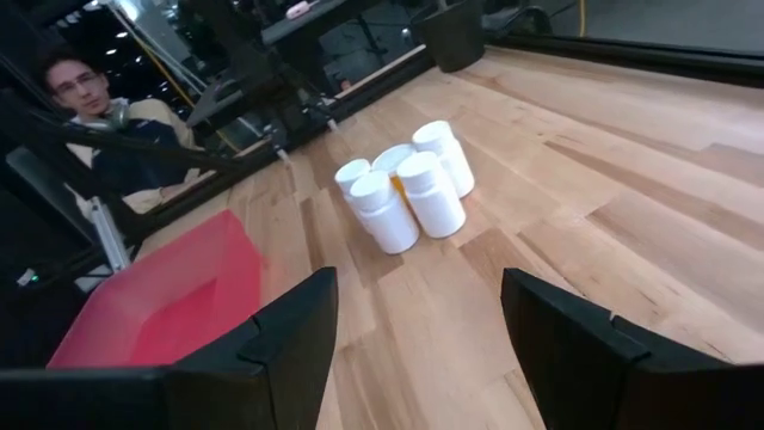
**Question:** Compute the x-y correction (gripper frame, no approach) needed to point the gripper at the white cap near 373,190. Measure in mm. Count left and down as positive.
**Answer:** (25, 38)

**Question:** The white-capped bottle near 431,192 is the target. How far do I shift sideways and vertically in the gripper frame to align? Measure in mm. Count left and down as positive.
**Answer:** (-23, 38)

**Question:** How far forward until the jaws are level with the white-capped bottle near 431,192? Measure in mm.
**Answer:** 209

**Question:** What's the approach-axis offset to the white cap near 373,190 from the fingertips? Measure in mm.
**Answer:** 216

